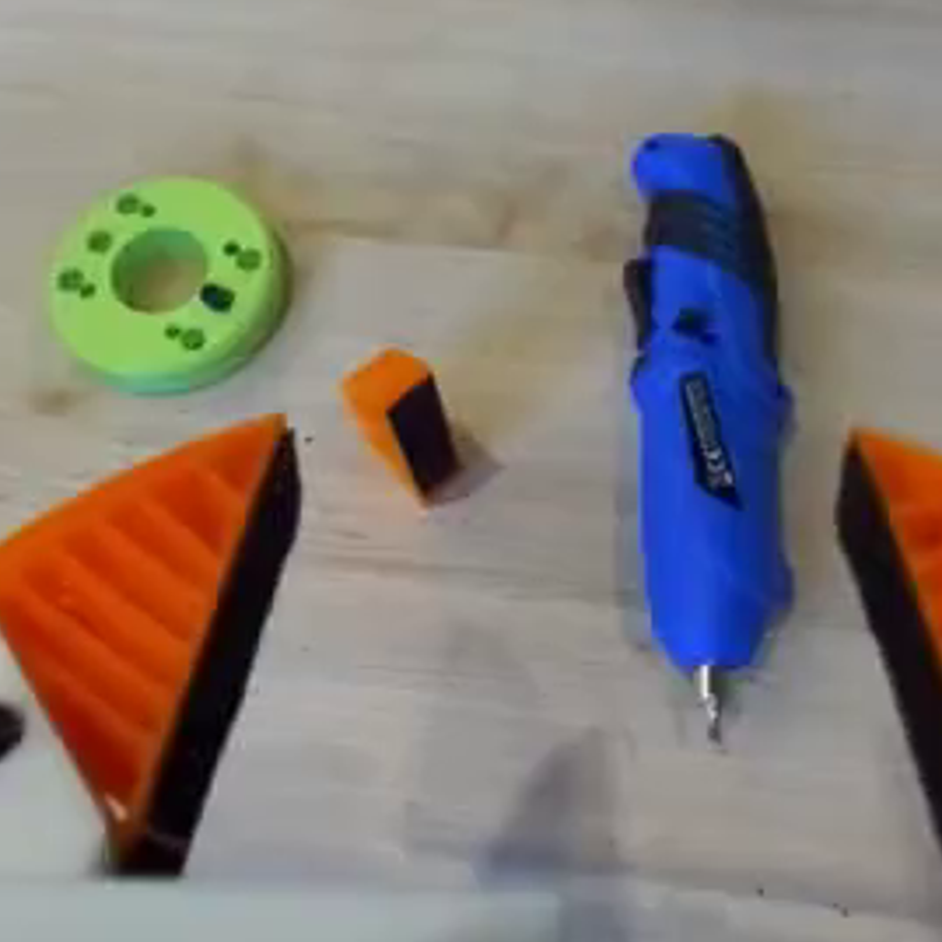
<question>How wide does the lime-green disc seen at column 169, row 274 measure? No need to be exact. Write numbers in words.</question>
<answer>nine centimetres</answer>
<question>distance from camera to the lime-green disc seen at column 169, row 274? No need to be exact. Write numbers in words.</question>
<answer>fifty-one centimetres</answer>
